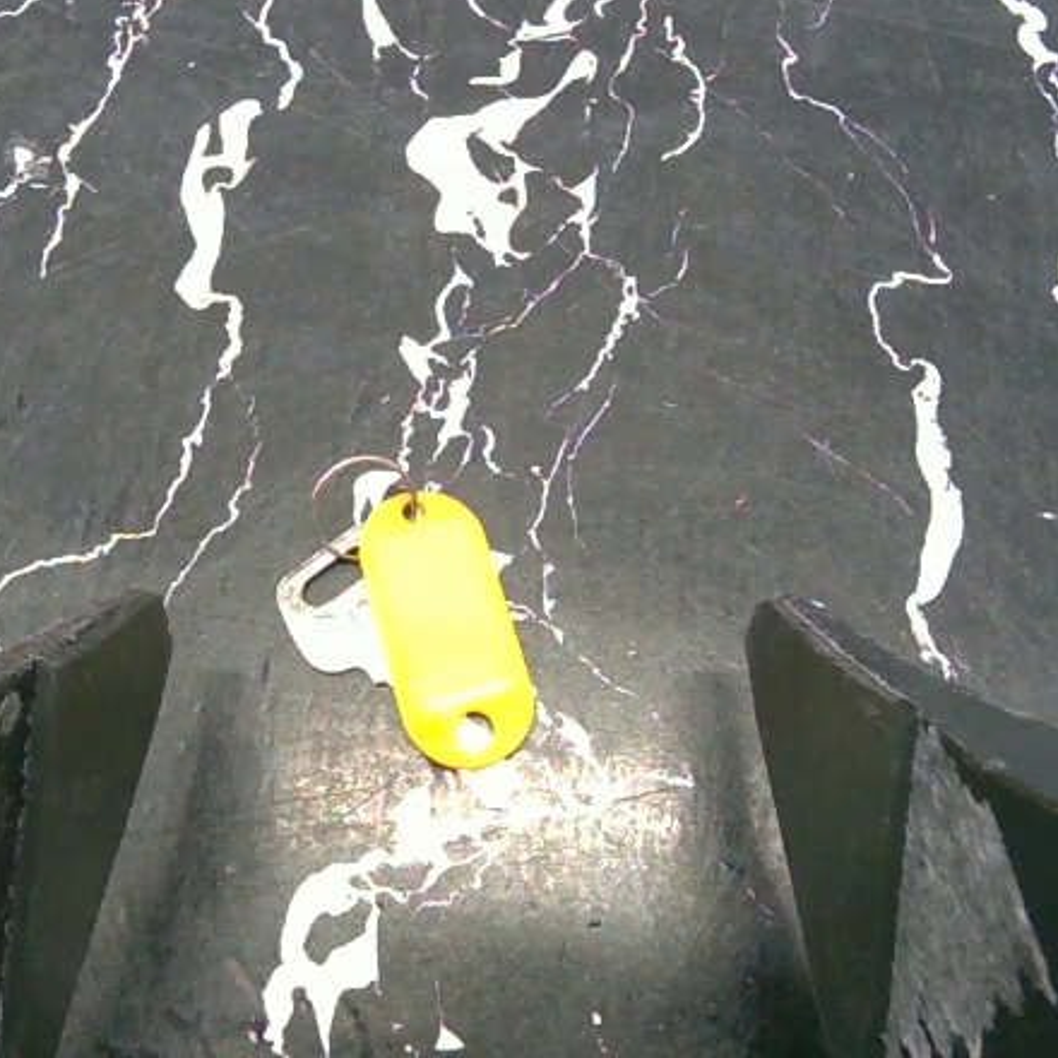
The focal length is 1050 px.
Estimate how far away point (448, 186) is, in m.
0.216
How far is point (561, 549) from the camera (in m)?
0.184
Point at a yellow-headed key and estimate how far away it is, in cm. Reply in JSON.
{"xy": [424, 554], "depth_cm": 18.0}
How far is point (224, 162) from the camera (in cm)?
21.8
